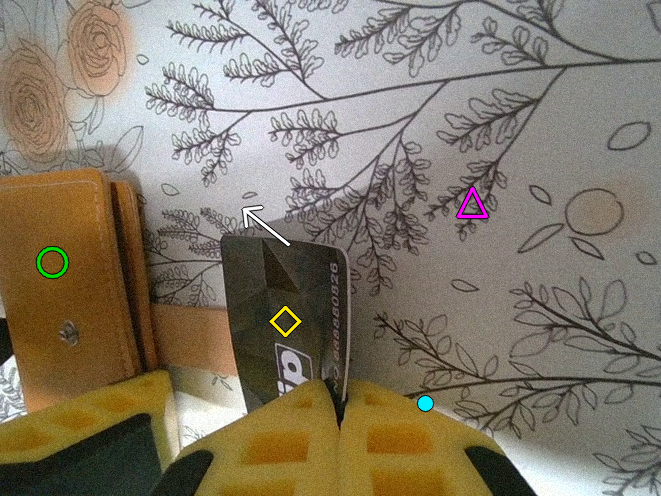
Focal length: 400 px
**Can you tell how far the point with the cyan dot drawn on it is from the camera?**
3.8 inches

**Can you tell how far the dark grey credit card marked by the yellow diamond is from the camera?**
3.9 inches

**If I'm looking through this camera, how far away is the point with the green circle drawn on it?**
5.1 inches

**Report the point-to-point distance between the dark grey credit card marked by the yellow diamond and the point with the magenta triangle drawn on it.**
2.0 inches

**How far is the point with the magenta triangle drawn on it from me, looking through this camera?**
3.2 inches

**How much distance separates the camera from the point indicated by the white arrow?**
4.3 inches

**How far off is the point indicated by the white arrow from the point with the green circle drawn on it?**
2.8 inches

